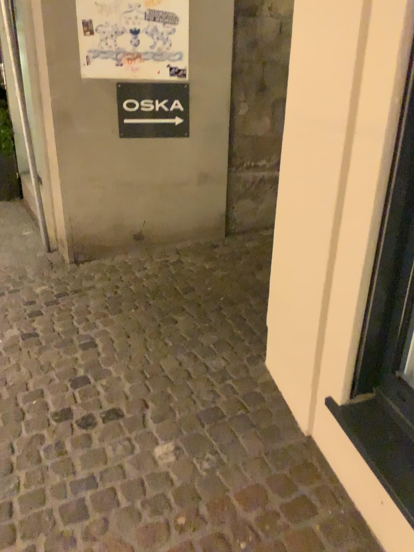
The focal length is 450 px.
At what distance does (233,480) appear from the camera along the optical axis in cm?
163

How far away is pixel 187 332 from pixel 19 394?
37.1 inches

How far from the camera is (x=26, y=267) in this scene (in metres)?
3.77

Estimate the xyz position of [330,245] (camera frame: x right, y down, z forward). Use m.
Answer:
(0.41, -0.08, 1.51)

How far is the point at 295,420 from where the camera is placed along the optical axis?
1900 millimetres

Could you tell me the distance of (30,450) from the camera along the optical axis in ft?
5.82

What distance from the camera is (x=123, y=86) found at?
3.41 meters

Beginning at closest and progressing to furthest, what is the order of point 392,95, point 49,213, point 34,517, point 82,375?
point 392,95 → point 34,517 → point 82,375 → point 49,213

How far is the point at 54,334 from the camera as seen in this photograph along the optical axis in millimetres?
2652

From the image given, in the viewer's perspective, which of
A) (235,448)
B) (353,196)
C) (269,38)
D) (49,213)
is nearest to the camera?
(353,196)

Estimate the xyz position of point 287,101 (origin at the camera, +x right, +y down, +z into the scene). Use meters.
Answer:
(0.30, -0.63, 1.71)

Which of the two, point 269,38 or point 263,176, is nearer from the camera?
point 269,38

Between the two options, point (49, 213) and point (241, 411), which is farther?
point (49, 213)

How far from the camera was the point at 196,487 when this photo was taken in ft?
5.27

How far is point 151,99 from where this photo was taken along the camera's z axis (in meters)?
3.49

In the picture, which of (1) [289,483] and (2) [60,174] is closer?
(1) [289,483]

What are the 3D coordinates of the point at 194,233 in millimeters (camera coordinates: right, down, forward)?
(-107, -328, 4012)

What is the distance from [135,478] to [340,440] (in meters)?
0.74

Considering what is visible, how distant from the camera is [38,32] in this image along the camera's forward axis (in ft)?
11.3

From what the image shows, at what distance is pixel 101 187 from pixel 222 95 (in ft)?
4.00

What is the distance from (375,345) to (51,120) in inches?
120

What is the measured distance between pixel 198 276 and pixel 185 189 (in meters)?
0.88

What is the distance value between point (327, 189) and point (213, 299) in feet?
5.28
